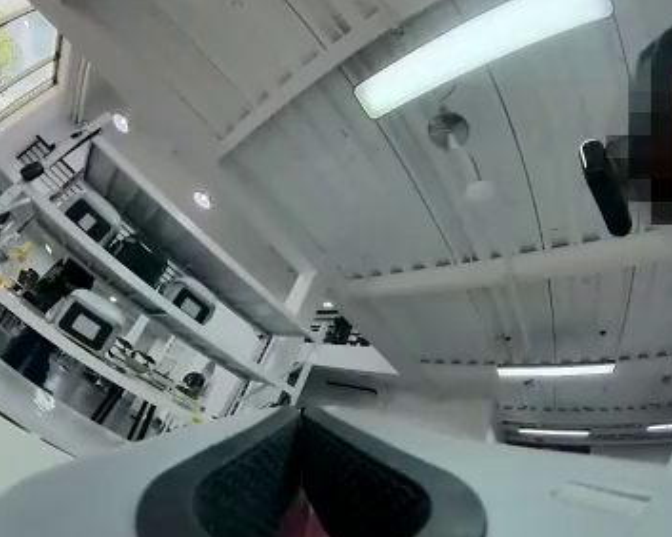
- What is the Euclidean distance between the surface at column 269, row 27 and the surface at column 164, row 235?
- 149.3 cm
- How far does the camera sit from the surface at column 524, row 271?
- 212.2 cm
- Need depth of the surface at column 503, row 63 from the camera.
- 127.4 cm
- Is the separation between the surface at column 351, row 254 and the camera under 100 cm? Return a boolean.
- False
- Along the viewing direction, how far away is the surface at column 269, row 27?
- 143.5 cm
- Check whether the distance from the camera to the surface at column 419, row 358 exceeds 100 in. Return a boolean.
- True
